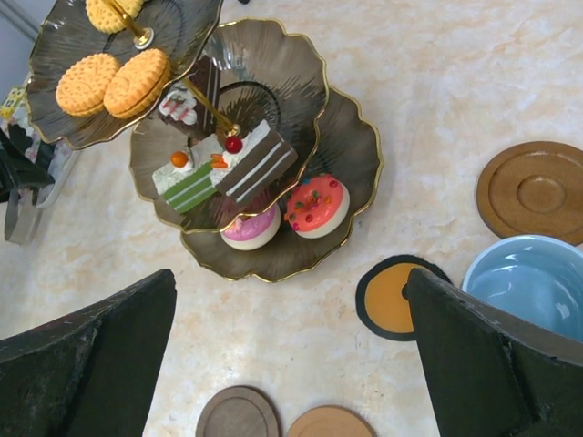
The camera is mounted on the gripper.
1. Does hugging the left side of the frame give less or more clearance from the brown coaster seen at x=544, y=190 than hugging the right side?
a) more b) less
a
2. If the gripper moved sideways into the light blue mug, which side of the gripper, left or right, would trail behind the contact, as the camera sees it?
a) right b) left
b
3. Without any mirroring error, which side of the gripper does the light blue mug show up on in the camera image, left or right?
a) left b) right
b
